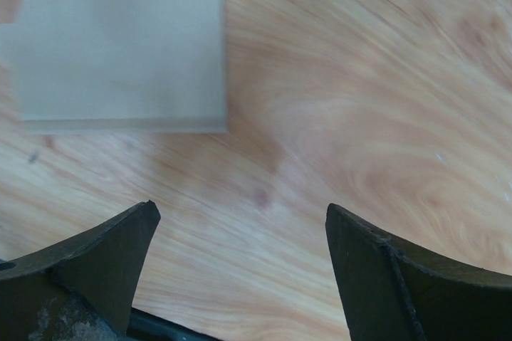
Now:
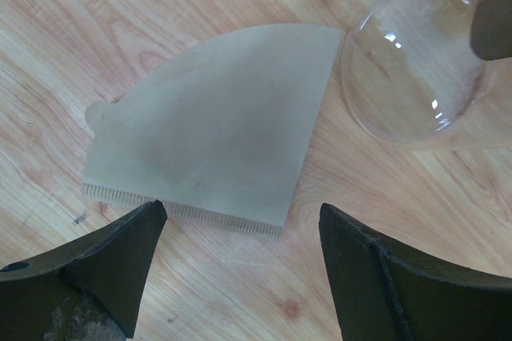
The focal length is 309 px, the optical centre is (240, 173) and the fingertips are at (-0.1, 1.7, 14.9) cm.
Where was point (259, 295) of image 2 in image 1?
[225, 191]
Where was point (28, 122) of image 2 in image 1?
out of view
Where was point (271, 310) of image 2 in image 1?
[241, 202]
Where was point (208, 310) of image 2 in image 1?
[182, 217]
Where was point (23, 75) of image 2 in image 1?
out of view
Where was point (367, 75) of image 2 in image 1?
out of view
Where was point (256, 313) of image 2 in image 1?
[228, 209]
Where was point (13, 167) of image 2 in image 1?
out of view
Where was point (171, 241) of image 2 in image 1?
[125, 157]
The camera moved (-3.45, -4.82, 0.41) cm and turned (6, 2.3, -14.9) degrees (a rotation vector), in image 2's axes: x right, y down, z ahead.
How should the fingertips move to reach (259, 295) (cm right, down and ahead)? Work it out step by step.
In image 1: (225, 191)
Lens distortion: small
Corrected for the turn = (225, 191) rotated by (-6, -2.3, 14.9) degrees = (204, 217)
Parallax in y = 217 - 295 = -78 px
Pixels from centre = 217 - 173 = 44 px
Depth = (focal length · move down - pixels from centre · move ahead) / parallax = (309 · (-4.82) - 44 · 0.41) / (-78) = (-1489.38 - 18.04) / (-78) = -1507.42 / (-78) = 19.3 cm
Right of the camera = (x - centre x) · depth / focal length = (259 - 240) · 19.3 / 309 = 1.2 cm
Down from the camera = (y - centre y) · depth / focal length = (295 - 173) · 19.3 / 309 = 7.6 cm
From the fingertips = (right, down, depth) - fingertips = (1.2, 7.6, 19.3) - (-0.1, 1.7, 14.9) = (1.3, 5.9, 4.4) cm
Between the fingers? no
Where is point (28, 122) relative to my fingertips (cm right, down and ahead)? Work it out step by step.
In image 1: out of view, so can't triangulate
Estimated depth ≈ 15.8 cm
Right of the camera ≈ -11.0 cm
Down from the camera ≈ -2.6 cm
From the fingertips = (right, down, depth) - fingertips = (-11.0, -2.6, 15.8) - (-0.1, 1.7, 14.9) = (-10.9, -4.3, 0.9) cm
Between the fingers? no
